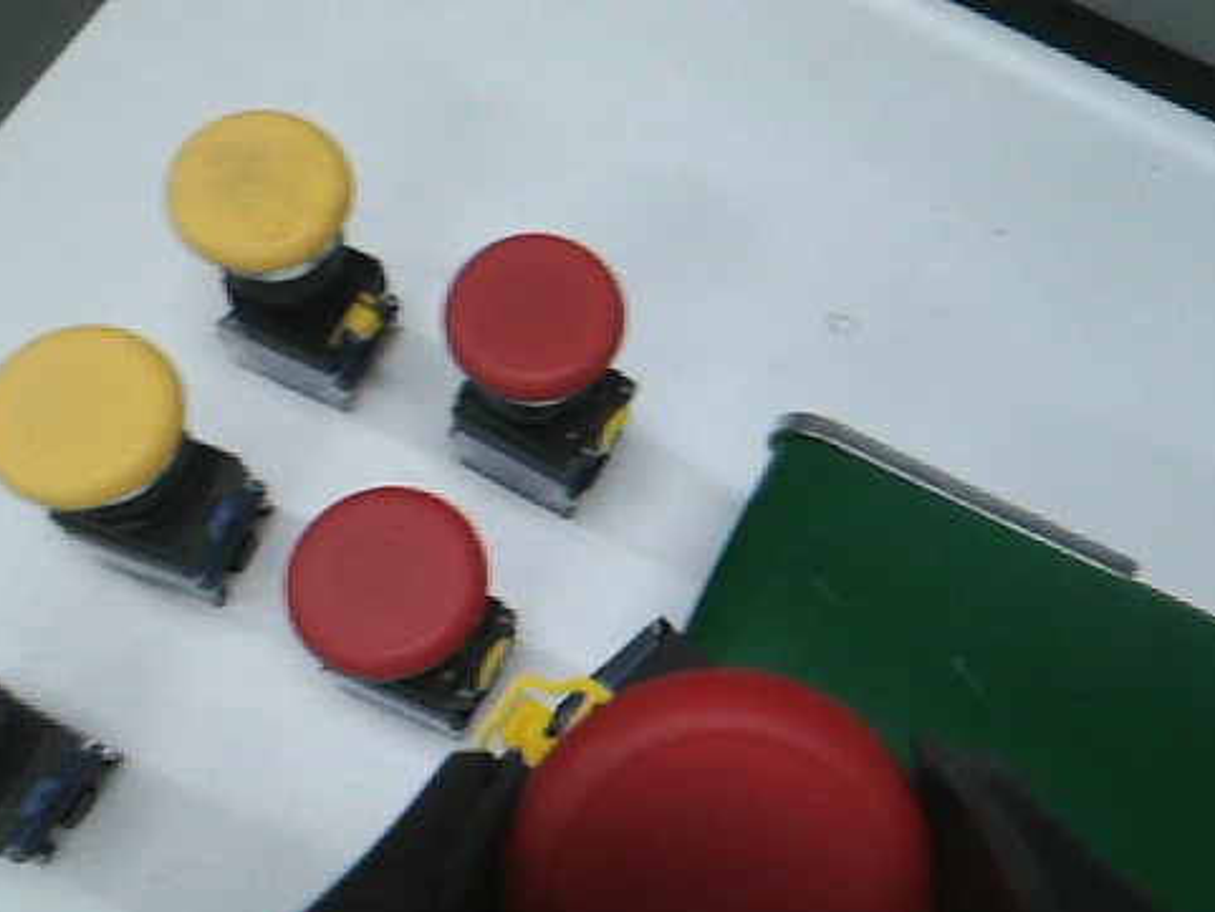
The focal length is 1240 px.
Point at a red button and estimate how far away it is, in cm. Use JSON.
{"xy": [536, 304], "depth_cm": 26.2}
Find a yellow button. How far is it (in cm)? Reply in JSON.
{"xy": [261, 183], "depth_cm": 26.4}
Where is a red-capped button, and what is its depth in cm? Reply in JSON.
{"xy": [721, 852], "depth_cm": 10.3}
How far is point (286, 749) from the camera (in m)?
0.303
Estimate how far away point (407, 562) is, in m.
0.241
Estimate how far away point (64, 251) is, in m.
0.337
